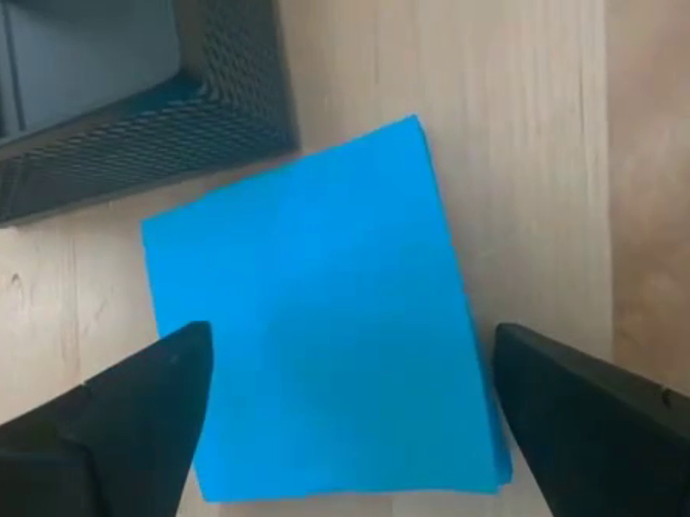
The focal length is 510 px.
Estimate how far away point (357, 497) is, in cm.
11.4
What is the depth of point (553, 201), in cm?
9.5
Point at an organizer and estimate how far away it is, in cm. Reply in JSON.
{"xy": [126, 98], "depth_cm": 7.6}
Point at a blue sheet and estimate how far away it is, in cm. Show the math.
Pixel: (302, 259)
Edge pixels: (275, 171), (360, 491)
Size in pixels = sqrt((360 - 275)^2 + (491 - 171)^2) = 331 px
Real size: about 7.1 cm
Depth = focal length * real size / size in pixels = 510 * 7.1 / 331 = 10.9 cm
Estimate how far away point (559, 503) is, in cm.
8.4
